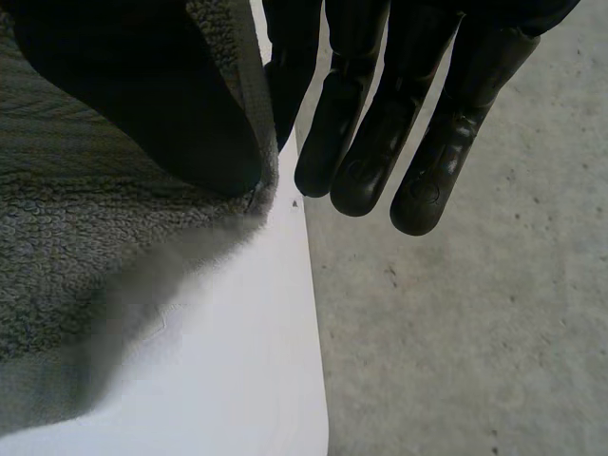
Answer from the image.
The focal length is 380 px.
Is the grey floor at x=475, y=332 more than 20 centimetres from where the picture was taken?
Yes
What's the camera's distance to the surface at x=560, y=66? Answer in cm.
43 centimetres
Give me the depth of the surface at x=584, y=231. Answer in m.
0.43 metres
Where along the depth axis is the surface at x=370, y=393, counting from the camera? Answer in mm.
508 millimetres
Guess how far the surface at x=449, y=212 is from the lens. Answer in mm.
471 millimetres
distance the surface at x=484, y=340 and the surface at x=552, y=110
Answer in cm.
29 centimetres
